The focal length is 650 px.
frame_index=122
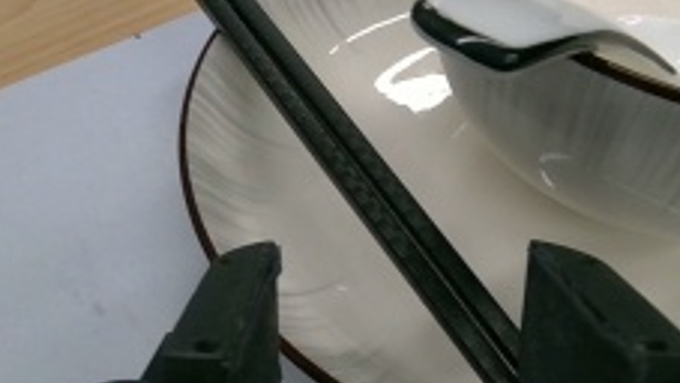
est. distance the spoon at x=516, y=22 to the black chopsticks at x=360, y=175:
51 mm
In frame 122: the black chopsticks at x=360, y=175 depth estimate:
128 mm
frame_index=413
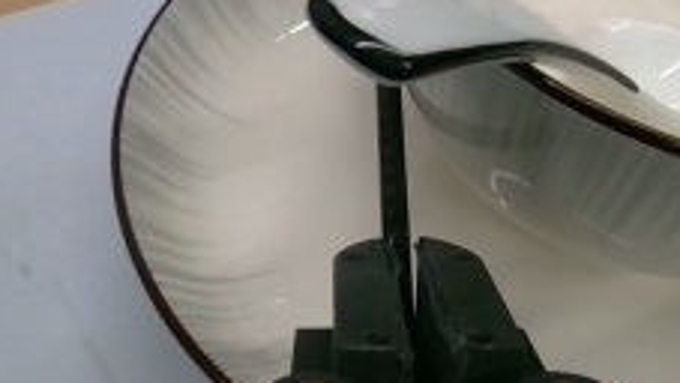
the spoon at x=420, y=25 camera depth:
75 mm
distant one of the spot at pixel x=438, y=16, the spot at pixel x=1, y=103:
The spot at pixel x=1, y=103
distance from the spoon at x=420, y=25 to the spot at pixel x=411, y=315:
41 mm
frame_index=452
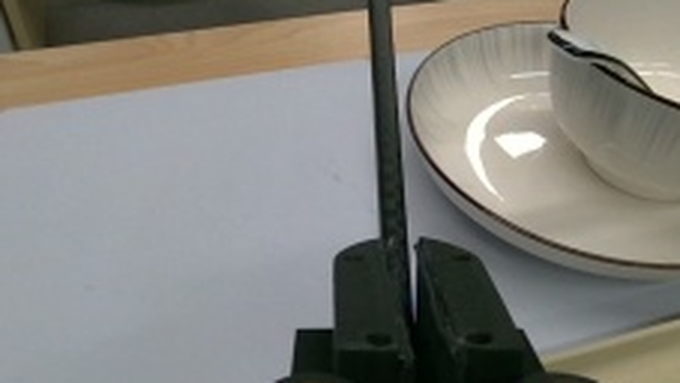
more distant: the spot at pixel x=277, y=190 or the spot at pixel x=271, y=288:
The spot at pixel x=277, y=190
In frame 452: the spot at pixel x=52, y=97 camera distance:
383 mm
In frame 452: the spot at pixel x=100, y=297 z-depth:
249 mm
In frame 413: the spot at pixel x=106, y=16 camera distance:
213 mm
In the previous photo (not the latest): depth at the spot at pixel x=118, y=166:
135 mm
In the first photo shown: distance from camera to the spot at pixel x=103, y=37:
265 mm
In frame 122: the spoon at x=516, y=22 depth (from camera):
84 mm
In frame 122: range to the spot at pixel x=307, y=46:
198 mm
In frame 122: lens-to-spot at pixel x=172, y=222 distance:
179 mm
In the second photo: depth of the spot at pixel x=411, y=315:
94 mm
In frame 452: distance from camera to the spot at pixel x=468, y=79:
345 mm
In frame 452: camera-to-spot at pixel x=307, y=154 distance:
320 mm
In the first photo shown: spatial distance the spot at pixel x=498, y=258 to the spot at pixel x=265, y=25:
82 mm
